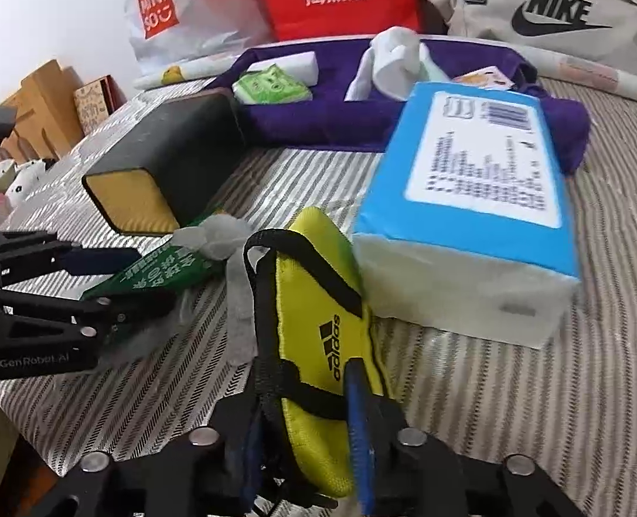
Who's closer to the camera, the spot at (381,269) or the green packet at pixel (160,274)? The spot at (381,269) is closest.
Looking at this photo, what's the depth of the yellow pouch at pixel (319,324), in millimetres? It's about 122 mm away.
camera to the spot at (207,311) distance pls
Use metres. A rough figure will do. The spot at (207,311) sits about 0.20 m away.
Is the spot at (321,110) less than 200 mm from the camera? No.
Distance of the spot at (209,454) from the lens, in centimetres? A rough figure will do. I'd estimate 7 cm.
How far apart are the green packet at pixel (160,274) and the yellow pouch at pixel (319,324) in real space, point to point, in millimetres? Estimated: 127 mm.
